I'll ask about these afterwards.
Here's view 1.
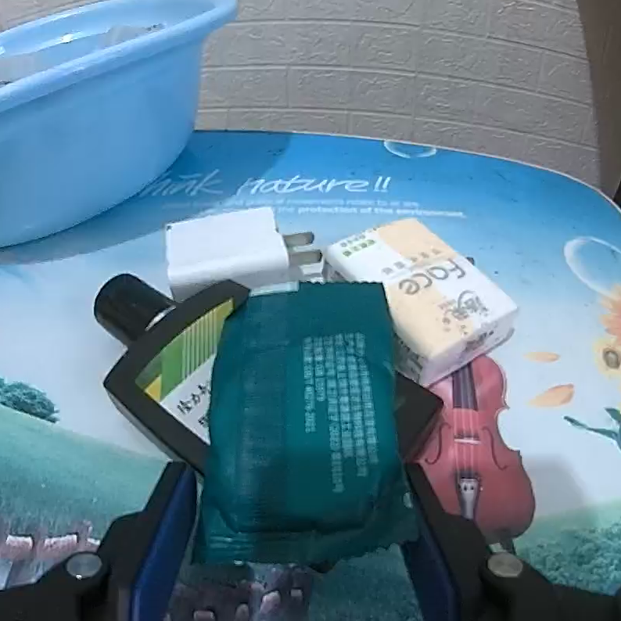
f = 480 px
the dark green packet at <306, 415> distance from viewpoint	11.3 centimetres
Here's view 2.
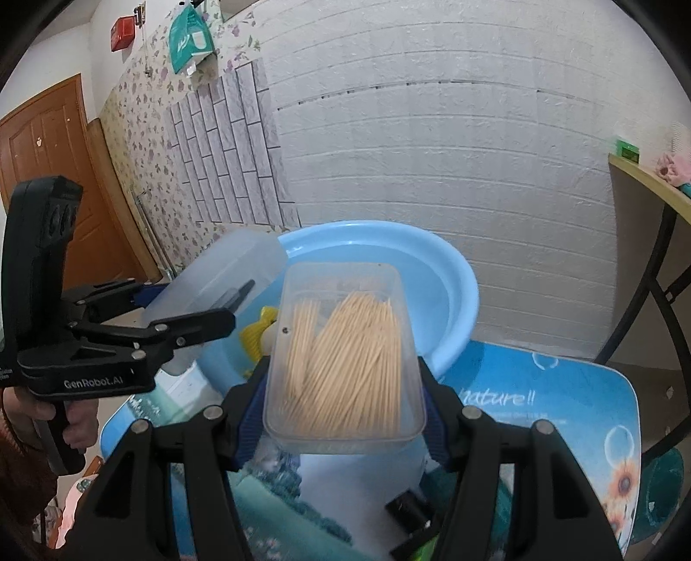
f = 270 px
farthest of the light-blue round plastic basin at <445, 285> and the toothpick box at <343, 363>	the light-blue round plastic basin
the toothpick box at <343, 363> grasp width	6.1 centimetres
